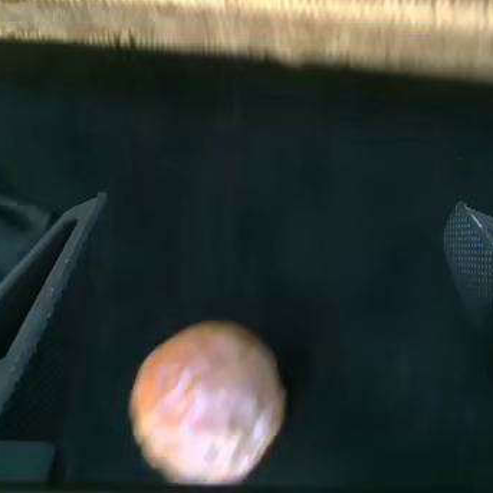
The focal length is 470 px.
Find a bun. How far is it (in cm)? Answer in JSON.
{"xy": [207, 404], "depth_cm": 20.8}
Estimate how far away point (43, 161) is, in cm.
24.6
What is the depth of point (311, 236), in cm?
23.9
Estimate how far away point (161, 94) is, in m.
0.238
